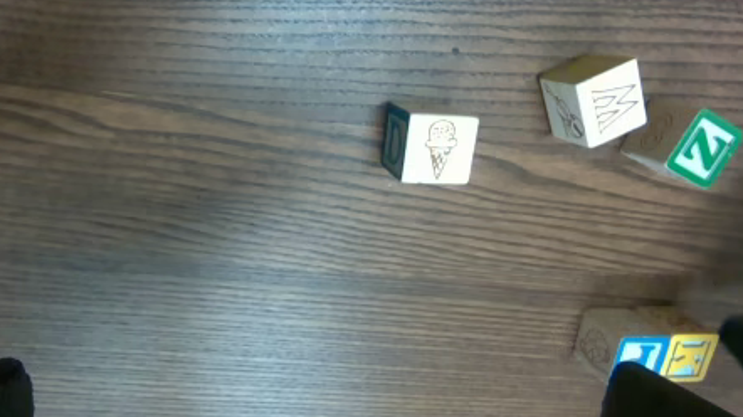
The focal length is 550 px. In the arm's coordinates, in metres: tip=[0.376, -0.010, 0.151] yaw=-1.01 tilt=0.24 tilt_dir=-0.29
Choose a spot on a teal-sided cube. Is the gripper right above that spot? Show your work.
Teal-sided cube: at (686, 143)
Spot straight below the gripper: (243, 169)
Offset right in the image ≈ 0.198 m
Offset up in the image ≈ 0.013 m
Image right, in the arm's axes = (cos(yaw), sin(yaw)) = (cos(-1.01), sin(-1.01)) = (0.532, -0.847)
Image up, in the arm's axes = (-sin(yaw), cos(yaw)) = (0.847, 0.532)
Move = offset right * image right + offset up * image up = 0.198 * (0.532, -0.847) + 0.013 * (0.847, 0.532) = (0.116, -0.161) m
Goal = tip + move = (0.376, -0.010) + (0.116, -0.161) = (0.492, -0.171) m
Distance to move = sqrt(0.116^2 + (-0.161)^2) = 0.198 m
Lined up (within 0.02 m)? 0.198 >= 0.02, so no
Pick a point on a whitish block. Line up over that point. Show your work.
Whitish block: at (594, 93)
Spot straight below the gripper: (243, 169)
Offset right in the image ≈ 0.146 m
Offset up in the image ≈ 0.036 m
Image right, in the arm's axes = (cos(yaw), sin(yaw)) = (cos(-1.01), sin(-1.01)) = (0.532, -0.847)
Image up, in the arm's axes = (-sin(yaw), cos(yaw)) = (0.847, 0.532)
Move = offset right * image right + offset up * image up = 0.146 * (0.532, -0.847) + 0.036 * (0.847, 0.532) = (0.108, -0.105) m
Goal = tip + move = (0.376, -0.010) + (0.108, -0.105) = (0.484, -0.115) m
Distance to move = sqrt(0.108^2 + (-0.105)^2) = 0.151 m
Lined up before the move (within 0.02 m)? 0.151 >= 0.02, so no
